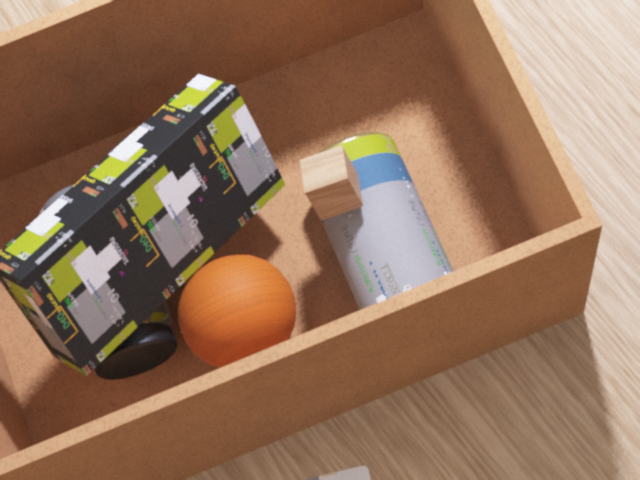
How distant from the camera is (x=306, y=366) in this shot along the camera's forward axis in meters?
0.860

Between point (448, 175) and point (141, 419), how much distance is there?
1.022 feet

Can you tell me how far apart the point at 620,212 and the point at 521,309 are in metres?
0.133

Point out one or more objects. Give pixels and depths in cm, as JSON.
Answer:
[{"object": "box", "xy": [140, 223], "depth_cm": 92.4}]

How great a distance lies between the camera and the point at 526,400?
38.48 inches

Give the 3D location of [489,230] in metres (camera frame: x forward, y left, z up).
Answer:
(1.016, -0.115, 0.006)

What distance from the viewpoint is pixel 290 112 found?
106.1cm

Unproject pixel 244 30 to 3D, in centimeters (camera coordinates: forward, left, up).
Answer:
(100.8, 5.1, 14.1)

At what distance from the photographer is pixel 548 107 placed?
104.5cm

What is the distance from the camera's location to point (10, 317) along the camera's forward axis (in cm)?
103.1

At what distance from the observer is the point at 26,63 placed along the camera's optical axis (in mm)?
941

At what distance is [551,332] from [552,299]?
0.063 meters

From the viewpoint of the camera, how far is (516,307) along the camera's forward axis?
3.011 feet

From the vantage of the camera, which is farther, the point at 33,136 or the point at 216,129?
the point at 33,136

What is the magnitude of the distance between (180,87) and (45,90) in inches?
4.15

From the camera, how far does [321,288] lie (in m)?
1.015

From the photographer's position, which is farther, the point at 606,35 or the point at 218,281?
the point at 606,35

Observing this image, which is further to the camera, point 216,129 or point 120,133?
point 120,133
